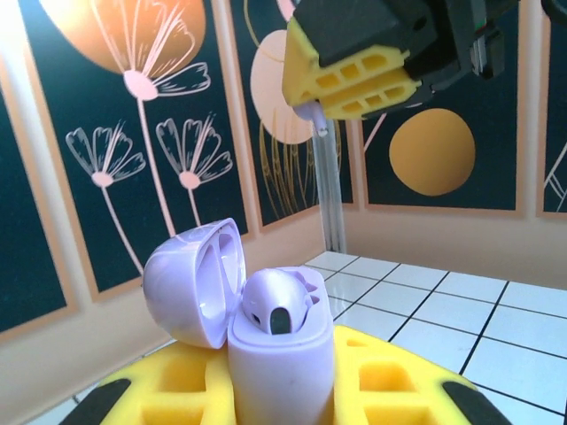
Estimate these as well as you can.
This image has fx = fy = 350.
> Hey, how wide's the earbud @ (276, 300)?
0.013 metres
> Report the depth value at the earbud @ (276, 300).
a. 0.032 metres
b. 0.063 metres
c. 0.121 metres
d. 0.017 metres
b. 0.063 metres
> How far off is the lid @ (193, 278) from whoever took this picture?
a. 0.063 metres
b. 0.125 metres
a. 0.063 metres
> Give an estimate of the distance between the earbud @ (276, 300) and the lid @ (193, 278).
0.016 metres
